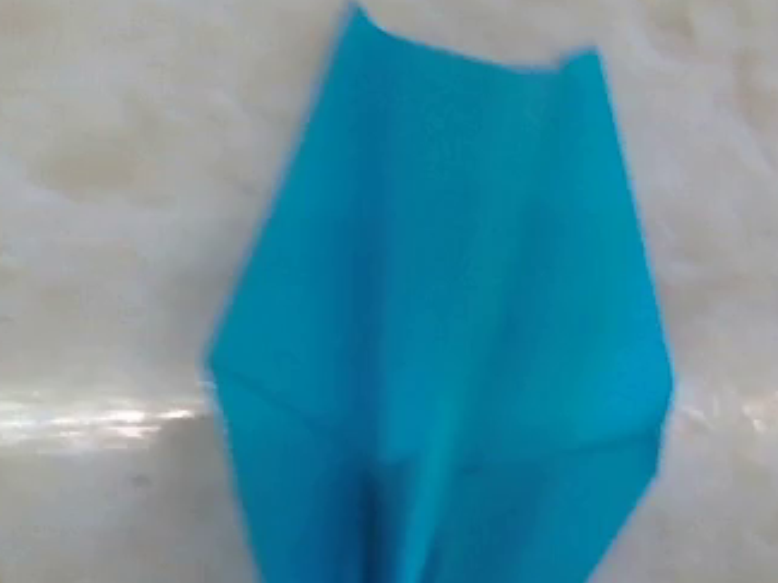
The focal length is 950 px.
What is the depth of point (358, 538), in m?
0.21
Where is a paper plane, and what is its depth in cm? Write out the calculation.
Pixel: (438, 363)
Endpoints: (232, 454), (667, 354)
Apparent size = √((667 − 232)² + (454 − 354)²) = 446 px
Actual size ≈ 11.0 cm
Depth = focal length × actual size ÷ apparent size = 950 × 11.0 ÷ 446 = 23.4 cm
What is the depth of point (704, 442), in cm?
23.8
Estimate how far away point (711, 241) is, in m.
0.24
